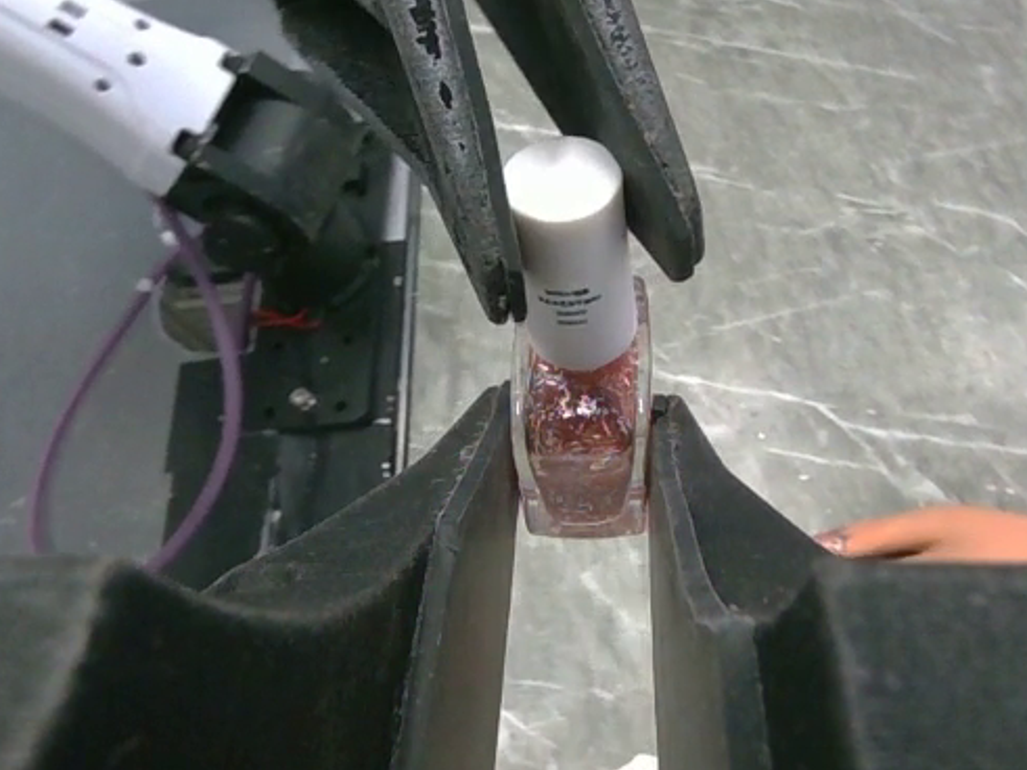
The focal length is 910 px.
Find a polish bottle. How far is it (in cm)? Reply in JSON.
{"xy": [582, 358], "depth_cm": 12.6}
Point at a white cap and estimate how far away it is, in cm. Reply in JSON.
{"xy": [563, 176], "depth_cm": 11.1}
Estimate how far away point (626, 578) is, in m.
0.44
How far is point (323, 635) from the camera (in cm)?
5.0
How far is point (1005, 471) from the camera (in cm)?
44.6
